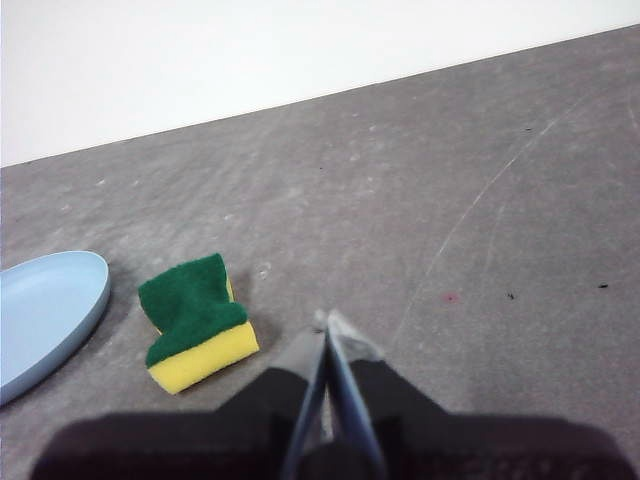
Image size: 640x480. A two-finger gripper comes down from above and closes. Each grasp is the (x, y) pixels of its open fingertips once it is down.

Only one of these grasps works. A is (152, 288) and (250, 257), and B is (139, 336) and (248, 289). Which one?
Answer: B

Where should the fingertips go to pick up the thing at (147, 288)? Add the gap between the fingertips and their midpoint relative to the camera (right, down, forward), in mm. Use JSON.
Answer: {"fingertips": [[136, 337], [249, 303]], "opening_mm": 88, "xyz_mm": [-101, 62, 339]}

